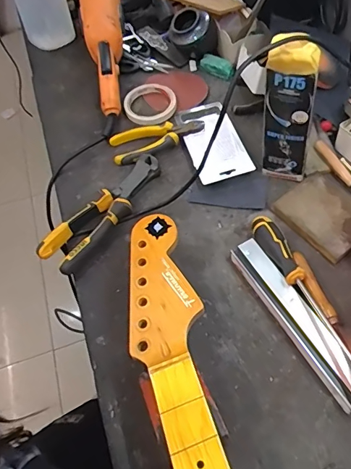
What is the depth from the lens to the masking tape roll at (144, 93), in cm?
73.9
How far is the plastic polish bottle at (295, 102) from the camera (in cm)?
57.0
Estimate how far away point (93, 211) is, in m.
0.580
